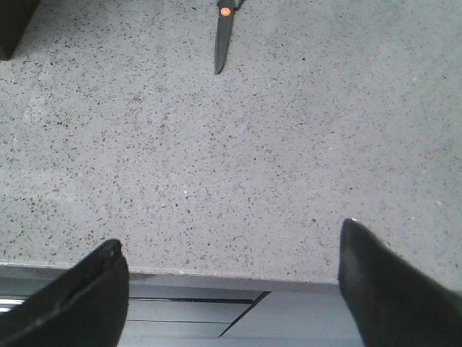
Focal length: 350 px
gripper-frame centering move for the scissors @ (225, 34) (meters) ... 0.008 left, 0.068 up
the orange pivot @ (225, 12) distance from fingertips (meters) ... 0.316
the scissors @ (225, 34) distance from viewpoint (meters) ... 0.359
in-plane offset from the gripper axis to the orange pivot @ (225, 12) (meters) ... 0.009 left, 0.089 up
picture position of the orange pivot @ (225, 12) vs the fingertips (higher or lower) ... higher
